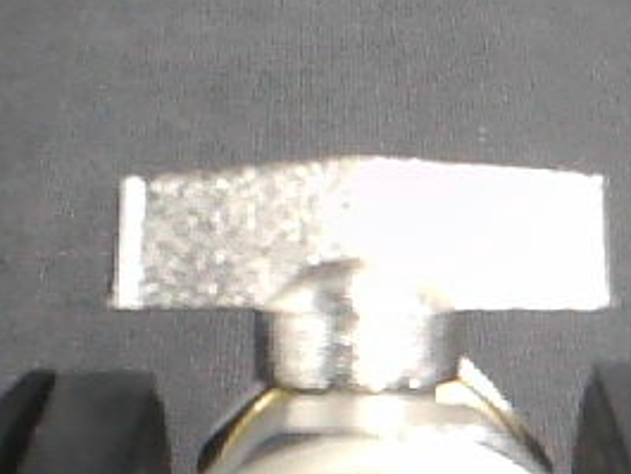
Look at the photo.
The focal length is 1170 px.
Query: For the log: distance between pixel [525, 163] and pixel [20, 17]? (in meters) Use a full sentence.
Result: Pixel [20, 17] lies at a distance from pixel [525, 163] of about 0.25 m.
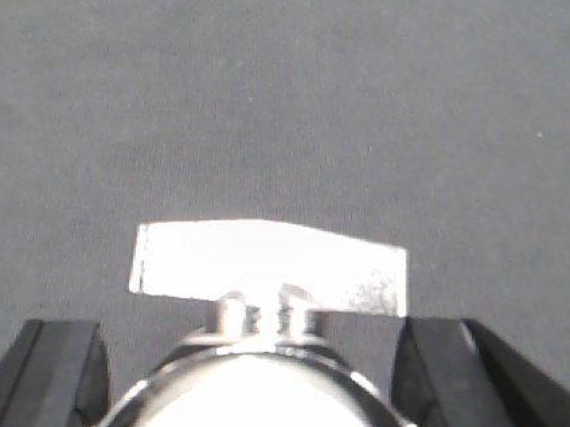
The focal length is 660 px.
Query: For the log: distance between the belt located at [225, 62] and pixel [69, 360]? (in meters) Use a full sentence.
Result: Pixel [69, 360] lies at a distance from the belt located at [225, 62] of about 0.50 m.
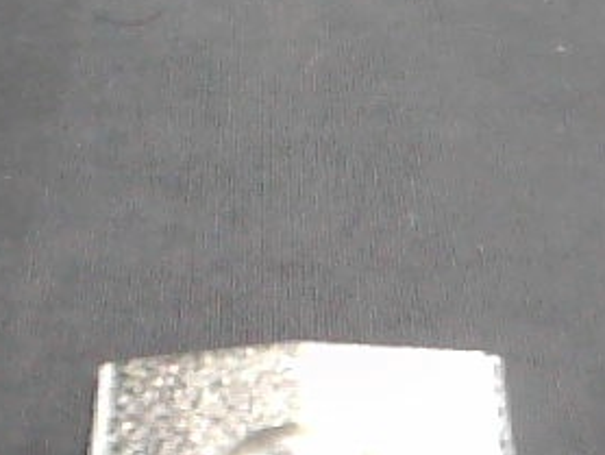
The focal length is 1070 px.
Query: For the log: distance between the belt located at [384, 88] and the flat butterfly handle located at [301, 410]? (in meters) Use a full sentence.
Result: The flat butterfly handle located at [301, 410] lies at a distance from the belt located at [384, 88] of about 0.52 m.
